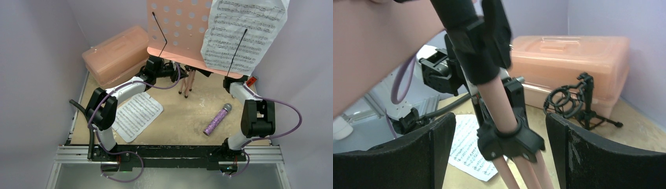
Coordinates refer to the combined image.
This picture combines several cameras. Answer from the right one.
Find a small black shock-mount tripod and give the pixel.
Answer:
(572,102)

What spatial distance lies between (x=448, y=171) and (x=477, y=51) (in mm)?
511

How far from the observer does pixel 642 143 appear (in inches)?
17.55

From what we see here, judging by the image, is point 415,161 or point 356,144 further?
point 356,144

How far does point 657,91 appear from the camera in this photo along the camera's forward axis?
47.9 cm

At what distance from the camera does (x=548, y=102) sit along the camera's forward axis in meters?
0.420

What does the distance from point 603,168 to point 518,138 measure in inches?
3.32

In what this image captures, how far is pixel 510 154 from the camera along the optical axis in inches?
6.16

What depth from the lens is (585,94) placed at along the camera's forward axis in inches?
16.43

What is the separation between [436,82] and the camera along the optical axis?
12.71 inches

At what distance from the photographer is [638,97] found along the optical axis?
1.793 feet

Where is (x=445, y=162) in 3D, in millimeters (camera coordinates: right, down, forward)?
(-42, 48, 124)

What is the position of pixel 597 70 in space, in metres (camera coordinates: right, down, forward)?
(0.236, -0.067, 0.420)

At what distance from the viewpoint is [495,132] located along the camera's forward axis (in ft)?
0.501

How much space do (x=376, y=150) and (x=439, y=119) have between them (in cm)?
5.3

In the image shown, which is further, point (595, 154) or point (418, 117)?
point (418, 117)

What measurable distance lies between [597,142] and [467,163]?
510mm

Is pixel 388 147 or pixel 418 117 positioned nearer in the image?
pixel 388 147
